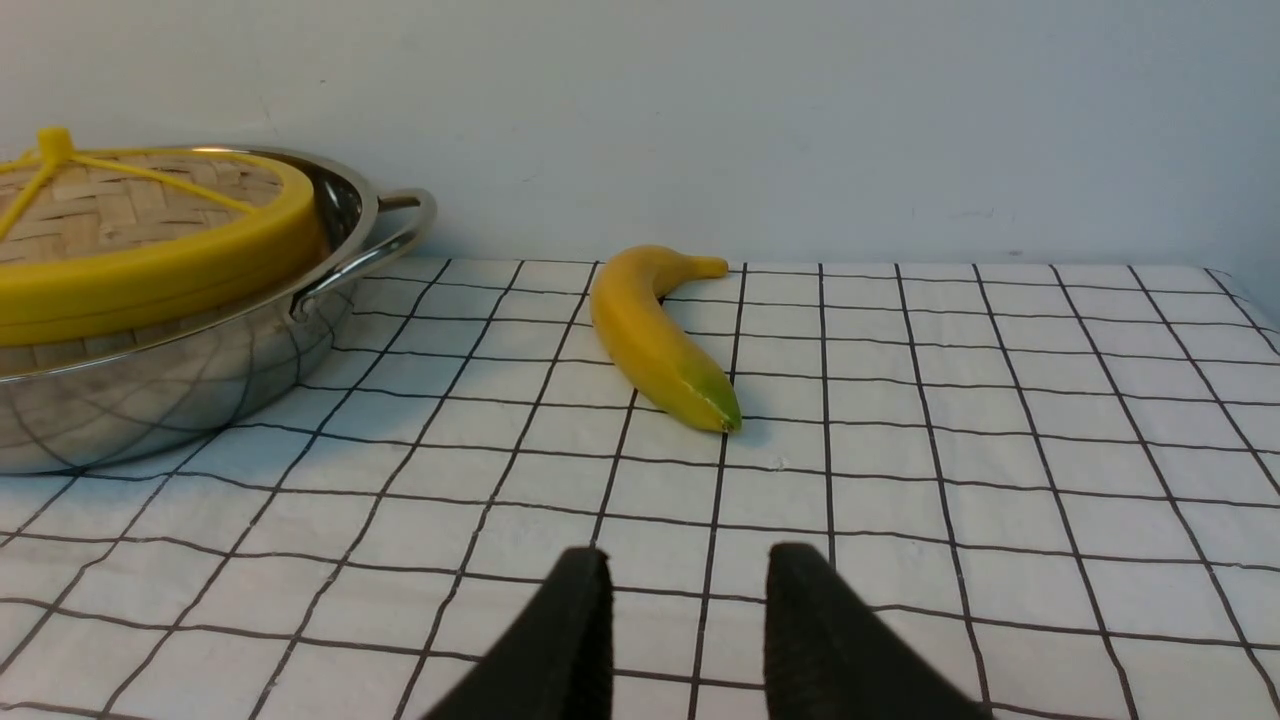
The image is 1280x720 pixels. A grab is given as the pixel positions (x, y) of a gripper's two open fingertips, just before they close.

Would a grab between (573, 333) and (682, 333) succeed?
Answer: Yes

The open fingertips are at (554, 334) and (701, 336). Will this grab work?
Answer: Yes

